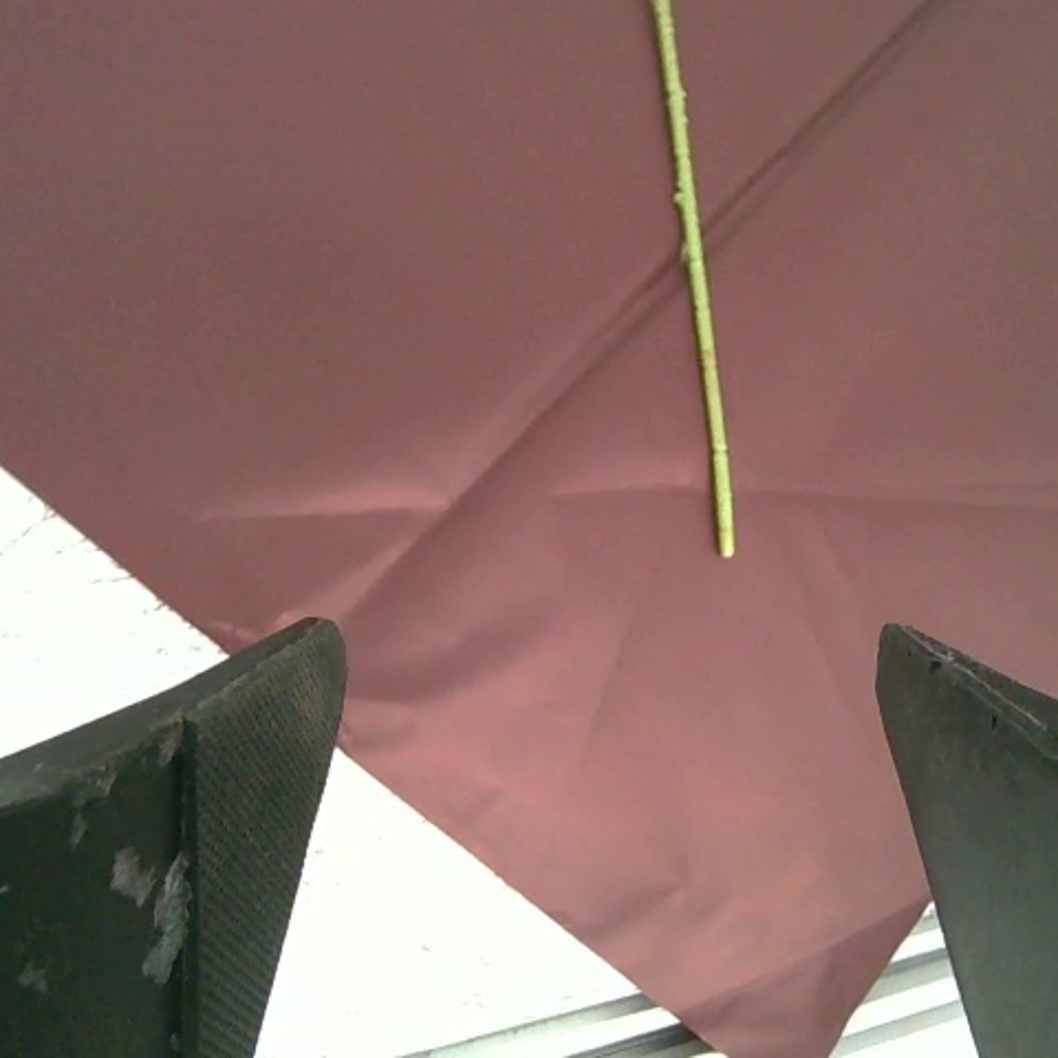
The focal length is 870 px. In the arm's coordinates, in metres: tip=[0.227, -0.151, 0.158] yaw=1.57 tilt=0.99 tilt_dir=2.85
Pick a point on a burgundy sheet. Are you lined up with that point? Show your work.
Burgundy sheet: at (303, 292)
Where the gripper would land if lowered vertically: (434, 611)
Offset right in the picture ≈ -0.044 m
Offset up in the picture ≈ 0.100 m
Picture right, in the arm's axes = (cos(yaw), sin(yaw)) = (cos(1.57), sin(1.57)) = (0.001, 1.000)
Picture up, in the arm's axes = (-sin(yaw), cos(yaw)) = (-1.000, 0.001)
Move = offset right × picture right + offset up × picture up = -0.044 × (0.001, 1.000) + 0.100 × (-1.000, 0.001) = (-0.100, -0.044) m
Target = tip + move = (0.227, -0.151) + (-0.100, -0.044) = (0.127, -0.195) m
Distance to move = √((-0.100)² + (-0.044)²) = 0.109 m
Lined up (within 0.02 m)? 0.109 ≥ 0.02, so no
